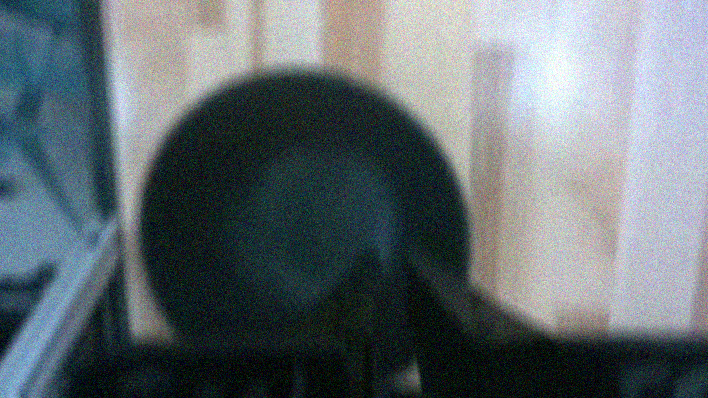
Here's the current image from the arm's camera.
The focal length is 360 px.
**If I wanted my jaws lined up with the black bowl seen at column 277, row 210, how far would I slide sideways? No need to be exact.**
52 mm to the left

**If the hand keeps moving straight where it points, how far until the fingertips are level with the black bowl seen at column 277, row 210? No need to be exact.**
86 mm

